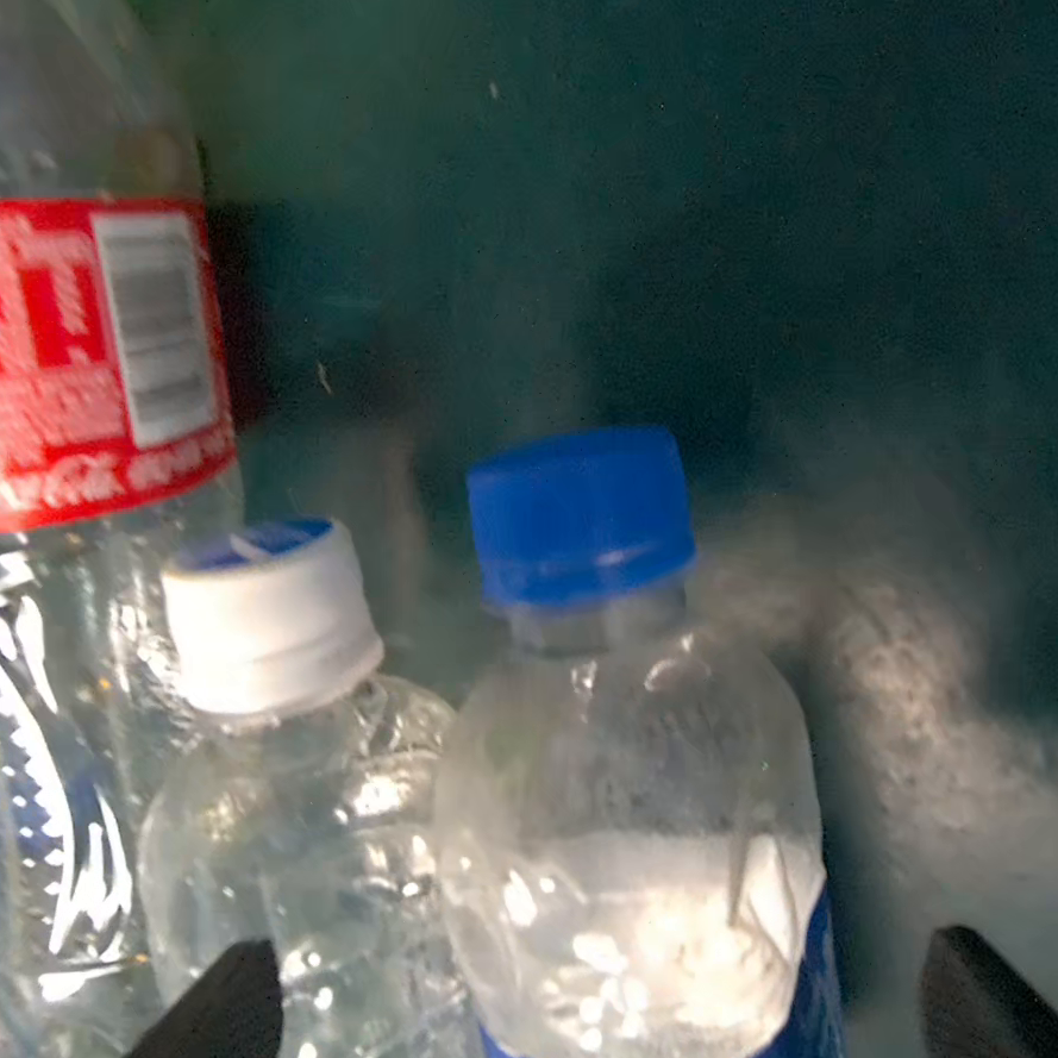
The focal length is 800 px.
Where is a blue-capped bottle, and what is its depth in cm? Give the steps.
Location: (628, 828)
Opposite edges: (445, 899), (820, 848)
Size in the image = sqrt((820 - 445)**2 + (899 - 848)**2) = 378 px
Actual size ~ 5.0 cm
Depth = focal length * actual size / size in the image = 800 * 5.0 / 378 = 10.6 cm
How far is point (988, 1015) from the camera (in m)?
0.075
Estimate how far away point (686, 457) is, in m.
0.128
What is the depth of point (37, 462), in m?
0.118
